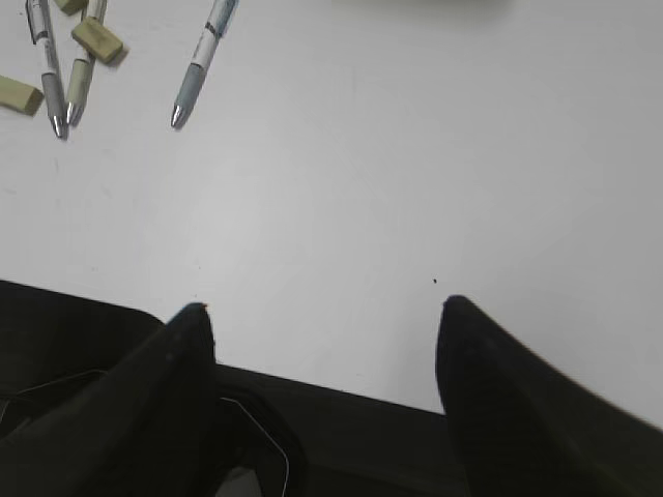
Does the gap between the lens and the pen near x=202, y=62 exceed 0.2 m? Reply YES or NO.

YES

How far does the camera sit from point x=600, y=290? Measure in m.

about 0.368 m

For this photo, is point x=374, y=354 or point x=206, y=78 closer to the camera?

point x=374, y=354

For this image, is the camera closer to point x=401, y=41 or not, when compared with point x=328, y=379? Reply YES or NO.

NO

